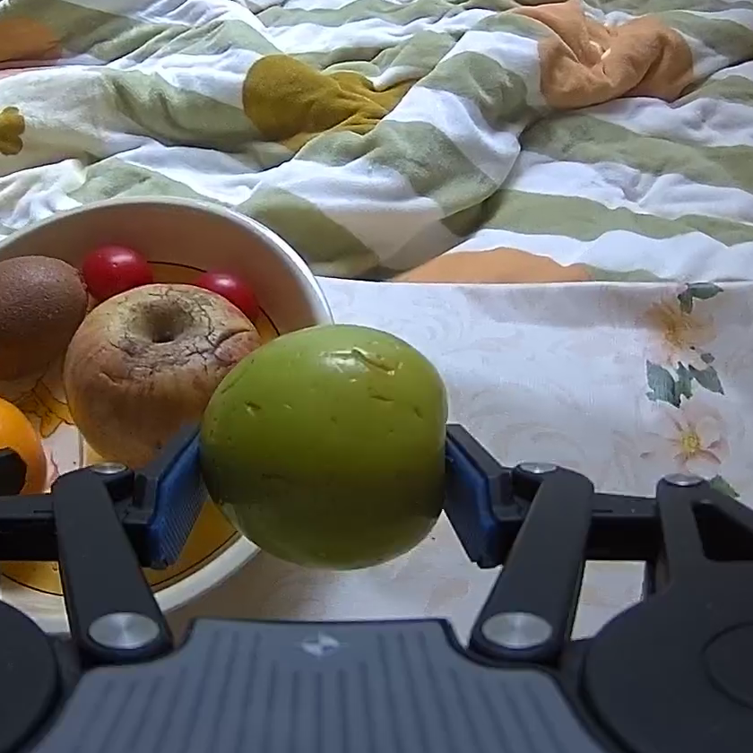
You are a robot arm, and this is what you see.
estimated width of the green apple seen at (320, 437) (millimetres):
44
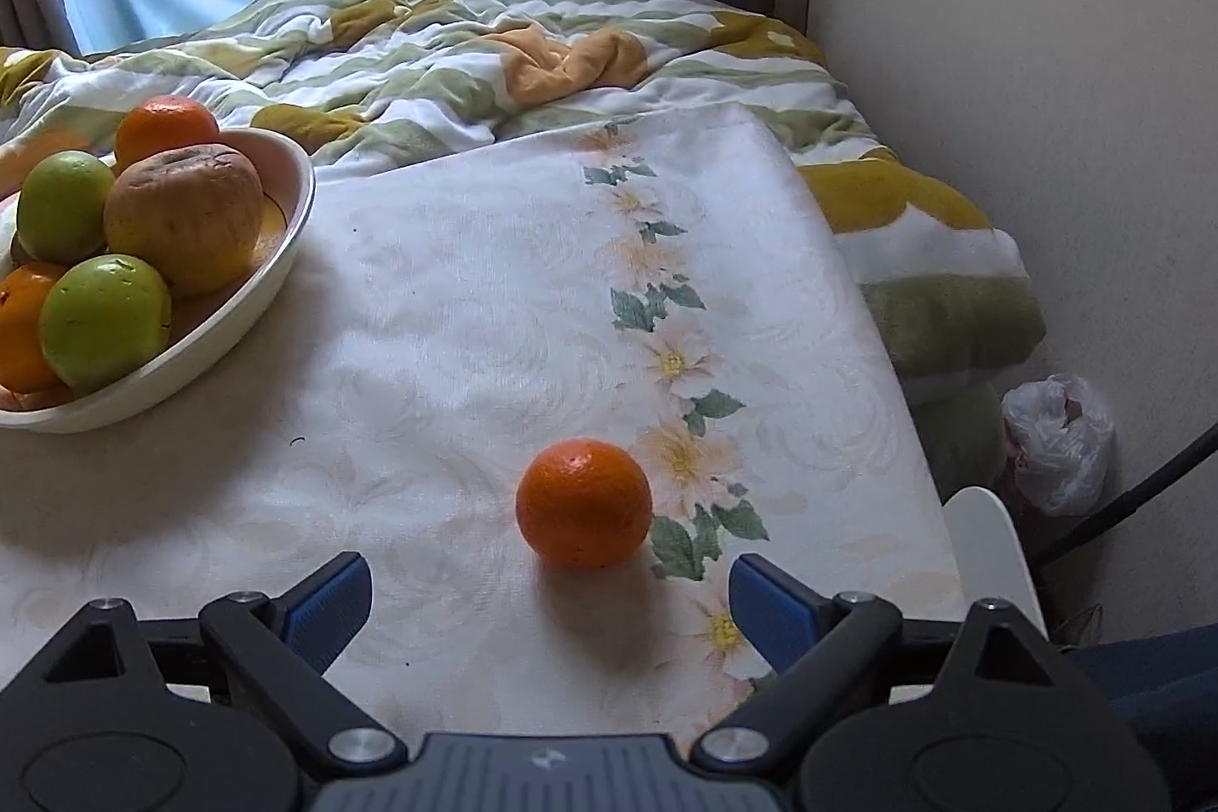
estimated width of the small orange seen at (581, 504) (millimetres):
36
